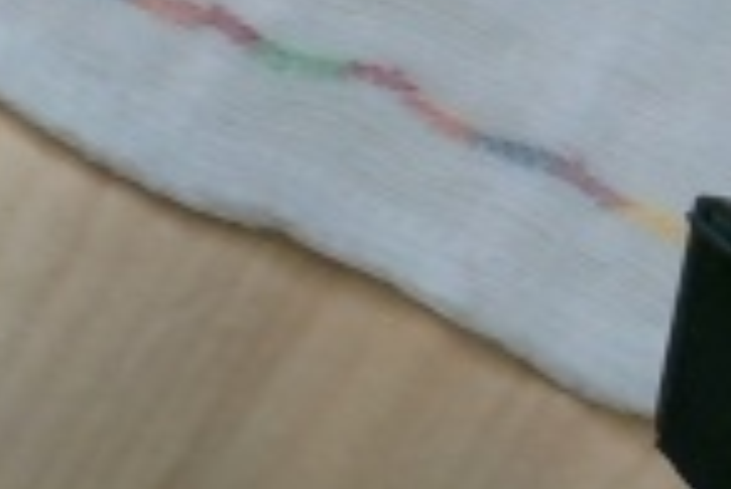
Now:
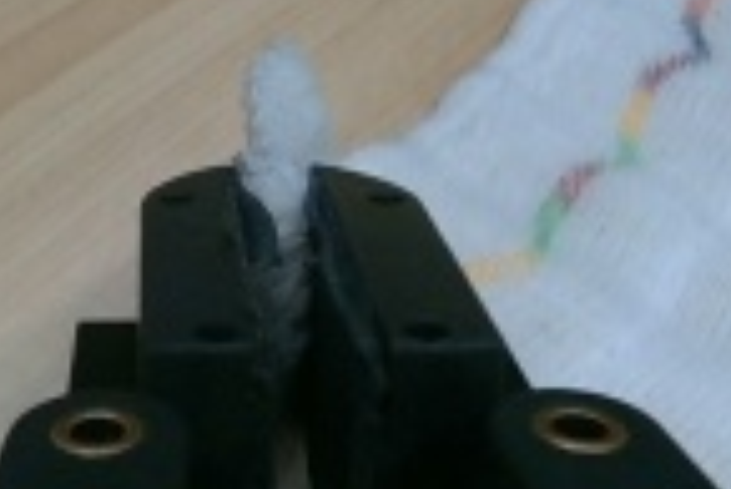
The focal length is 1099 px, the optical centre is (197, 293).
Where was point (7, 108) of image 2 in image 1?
out of view
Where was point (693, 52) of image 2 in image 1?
out of view
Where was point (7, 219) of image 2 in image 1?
out of view
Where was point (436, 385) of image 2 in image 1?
on the gripper
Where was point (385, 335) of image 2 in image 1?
on the gripper
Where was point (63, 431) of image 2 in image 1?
on the gripper
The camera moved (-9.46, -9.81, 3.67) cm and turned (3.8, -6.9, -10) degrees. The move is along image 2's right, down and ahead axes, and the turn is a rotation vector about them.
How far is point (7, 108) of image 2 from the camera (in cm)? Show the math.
Same point in image 1: out of view, so can't triangulate
Depth by eye ~ 20.1 cm
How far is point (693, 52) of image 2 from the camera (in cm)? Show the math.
Same point in image 1: out of view, so can't triangulate
Depth by eye ~ 20.8 cm
